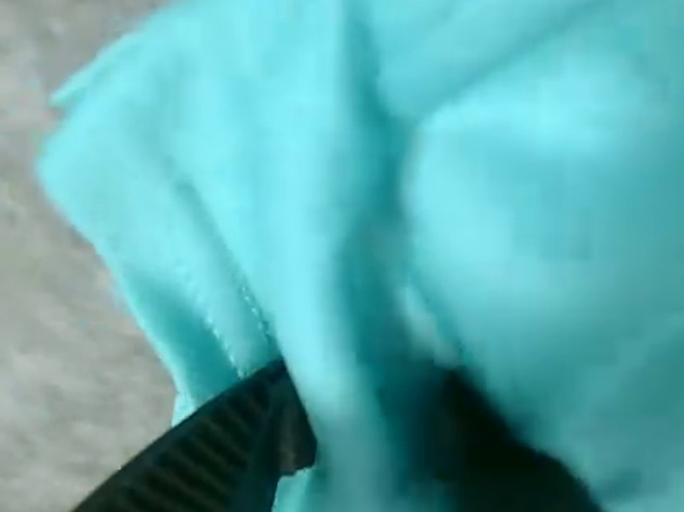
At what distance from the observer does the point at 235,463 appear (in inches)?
3.92

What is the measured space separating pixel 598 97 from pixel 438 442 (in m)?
0.059

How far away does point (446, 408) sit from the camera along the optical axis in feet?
0.374

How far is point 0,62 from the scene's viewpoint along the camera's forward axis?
0.088 metres

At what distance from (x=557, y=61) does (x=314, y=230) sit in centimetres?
3.8

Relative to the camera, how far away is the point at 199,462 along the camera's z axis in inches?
3.90

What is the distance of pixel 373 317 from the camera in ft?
0.353

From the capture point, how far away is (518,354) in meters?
0.106

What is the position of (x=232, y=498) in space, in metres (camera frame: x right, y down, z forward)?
(-0.014, 0.031, 0.095)

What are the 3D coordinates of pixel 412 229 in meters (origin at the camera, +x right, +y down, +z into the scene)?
(0.010, -0.004, 0.101)

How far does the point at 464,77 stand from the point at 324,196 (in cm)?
2.4

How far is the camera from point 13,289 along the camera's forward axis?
0.341 ft

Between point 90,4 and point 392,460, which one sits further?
point 392,460

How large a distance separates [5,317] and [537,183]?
7.6 cm

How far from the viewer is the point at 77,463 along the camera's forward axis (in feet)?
0.392

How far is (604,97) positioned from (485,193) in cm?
1.9

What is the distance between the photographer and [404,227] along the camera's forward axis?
0.101m

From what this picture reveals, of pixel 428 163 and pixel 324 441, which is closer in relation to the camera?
pixel 428 163

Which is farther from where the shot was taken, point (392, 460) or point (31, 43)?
point (392, 460)

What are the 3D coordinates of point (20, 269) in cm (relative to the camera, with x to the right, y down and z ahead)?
(-4.4, 0.2, 10.2)
